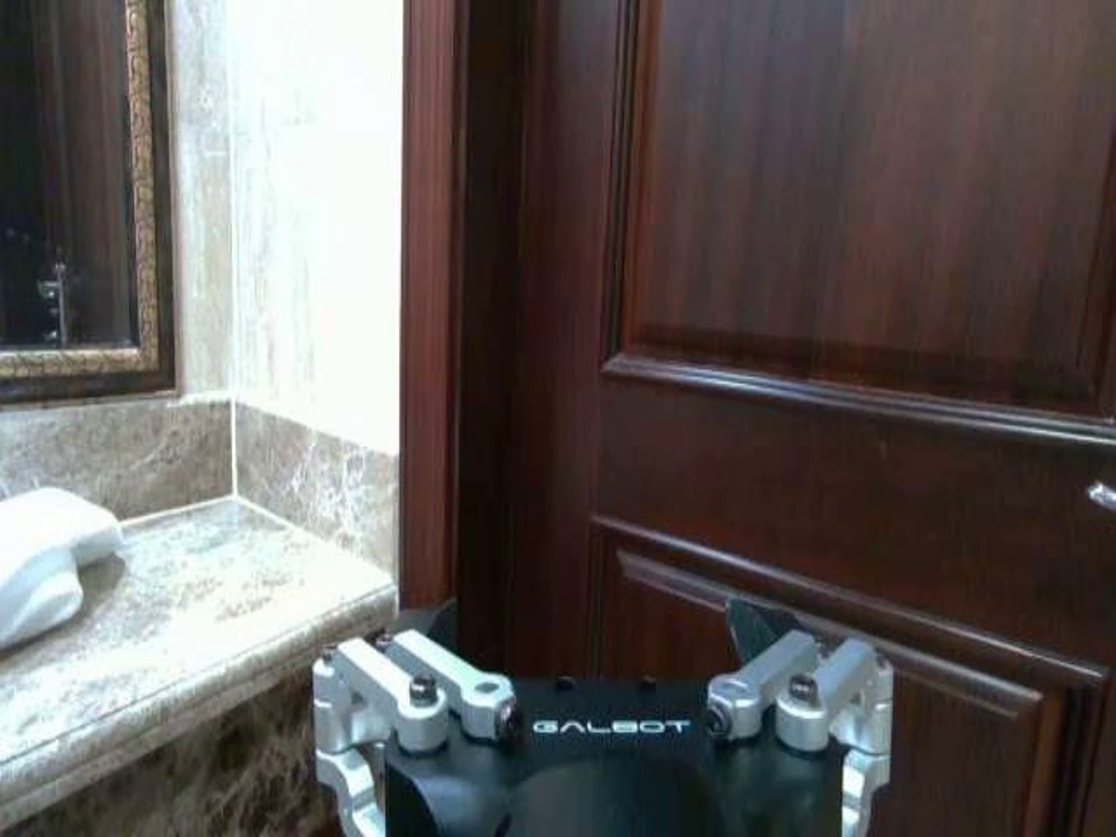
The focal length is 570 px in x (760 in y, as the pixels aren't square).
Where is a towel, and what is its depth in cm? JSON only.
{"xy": [44, 557], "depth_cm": 48.4}
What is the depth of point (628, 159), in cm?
59.4
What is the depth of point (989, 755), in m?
0.464
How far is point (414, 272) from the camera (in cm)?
60.5
